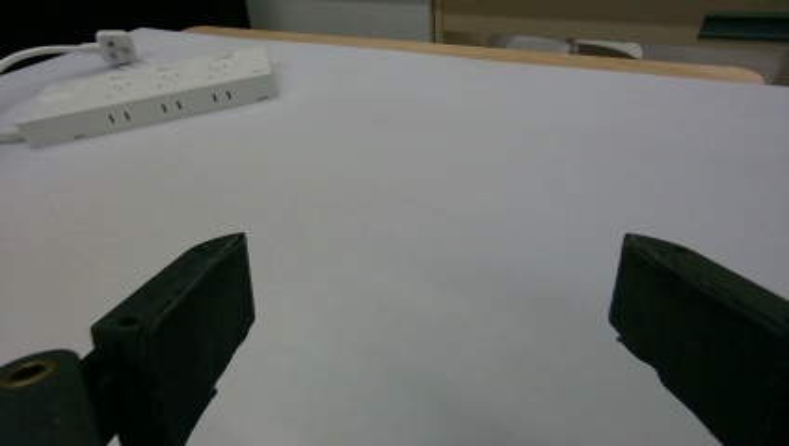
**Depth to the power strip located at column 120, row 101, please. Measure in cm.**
Roughly 34.4 centimeters.

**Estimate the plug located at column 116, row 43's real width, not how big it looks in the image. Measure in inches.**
Roughly 1.6 inches.

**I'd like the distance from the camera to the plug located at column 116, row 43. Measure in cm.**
Roughly 48.0 centimeters.

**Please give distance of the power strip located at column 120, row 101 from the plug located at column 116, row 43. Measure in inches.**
Roughly 7.9 inches.

